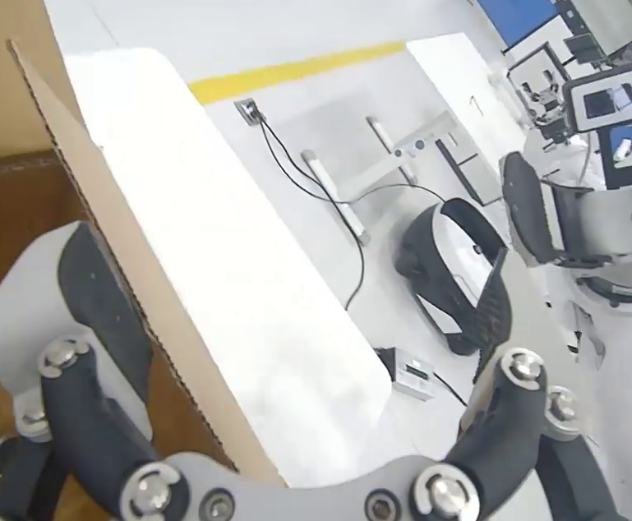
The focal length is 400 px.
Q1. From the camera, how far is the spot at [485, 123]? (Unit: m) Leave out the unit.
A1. 1.42

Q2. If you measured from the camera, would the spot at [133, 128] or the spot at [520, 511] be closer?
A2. spot at [133, 128]

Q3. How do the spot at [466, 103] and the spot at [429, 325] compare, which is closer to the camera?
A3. spot at [466, 103]

